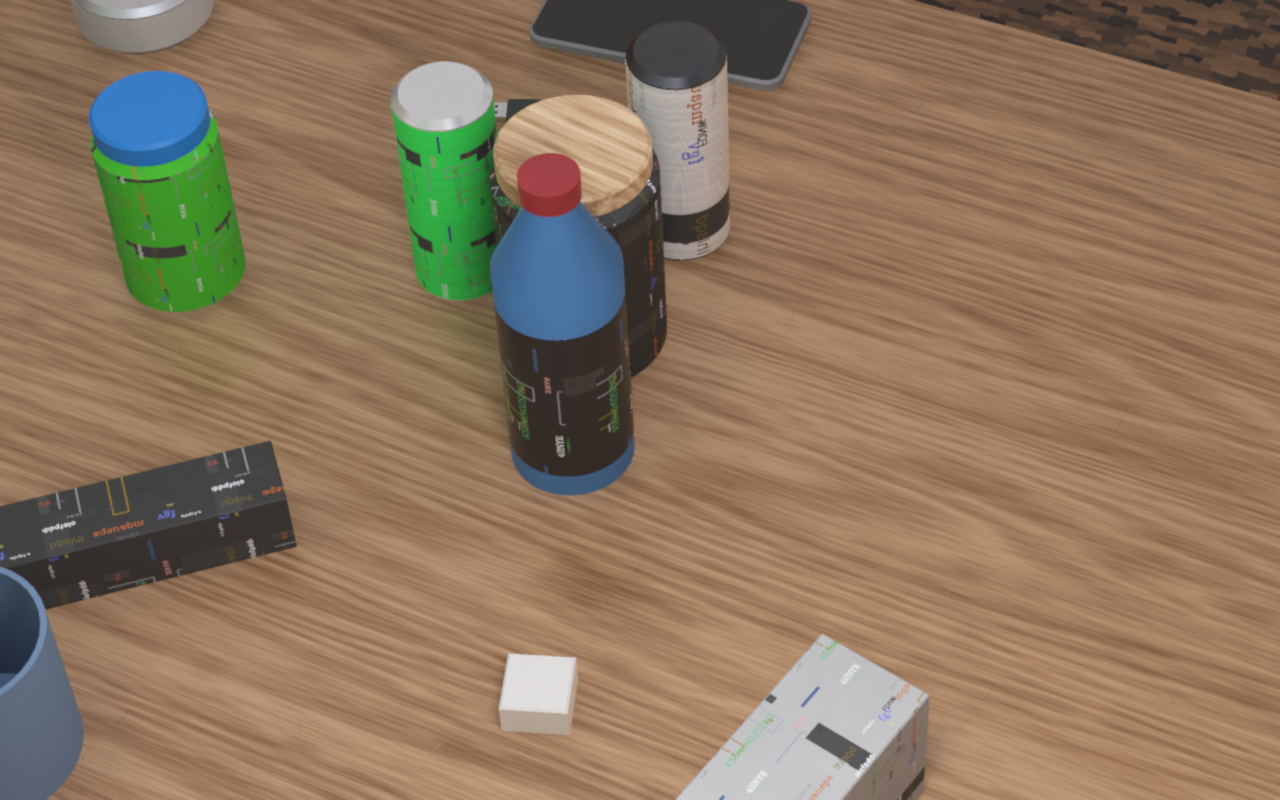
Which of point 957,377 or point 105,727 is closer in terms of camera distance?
point 105,727

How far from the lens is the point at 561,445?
1.35 meters

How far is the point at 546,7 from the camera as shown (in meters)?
1.63

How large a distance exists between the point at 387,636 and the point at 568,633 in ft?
0.29

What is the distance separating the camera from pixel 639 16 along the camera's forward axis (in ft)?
5.32

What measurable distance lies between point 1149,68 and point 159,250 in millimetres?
587

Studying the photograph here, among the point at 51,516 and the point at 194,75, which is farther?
the point at 194,75

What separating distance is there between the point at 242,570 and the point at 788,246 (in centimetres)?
35.9

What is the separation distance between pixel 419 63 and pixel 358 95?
44mm

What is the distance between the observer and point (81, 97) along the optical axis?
1.60 metres

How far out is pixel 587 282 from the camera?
4.198 ft

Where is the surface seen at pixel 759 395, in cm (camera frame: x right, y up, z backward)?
(6.3, 0.2, -142.3)

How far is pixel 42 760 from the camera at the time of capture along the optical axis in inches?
49.29

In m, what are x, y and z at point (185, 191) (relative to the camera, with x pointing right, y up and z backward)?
(-0.239, 0.109, -1.412)

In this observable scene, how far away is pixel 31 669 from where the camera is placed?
1214 mm

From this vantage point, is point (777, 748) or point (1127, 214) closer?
point (777, 748)

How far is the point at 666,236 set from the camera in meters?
1.48
